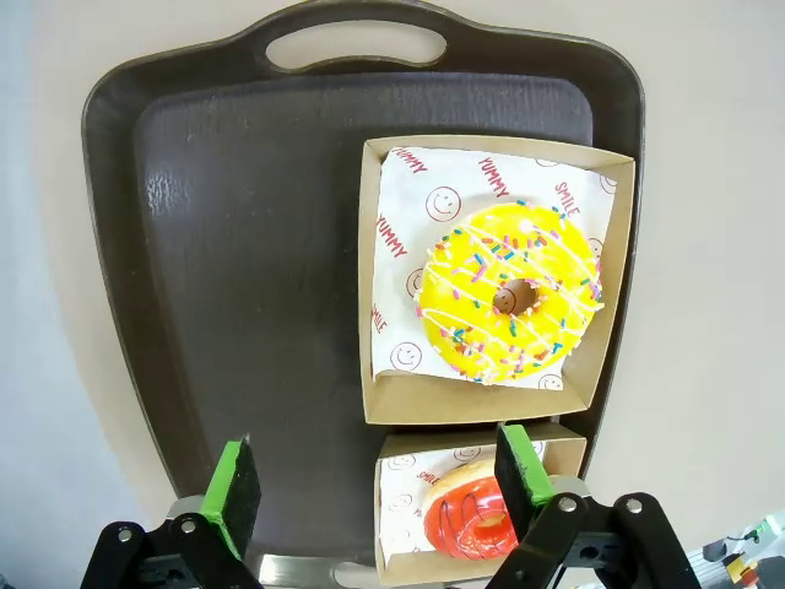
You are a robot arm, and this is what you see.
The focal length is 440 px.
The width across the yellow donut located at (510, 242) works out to 9.7 centimeters.
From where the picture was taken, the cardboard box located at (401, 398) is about 24.7 centimeters away.
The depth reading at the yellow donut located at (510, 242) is 21.0 centimeters.
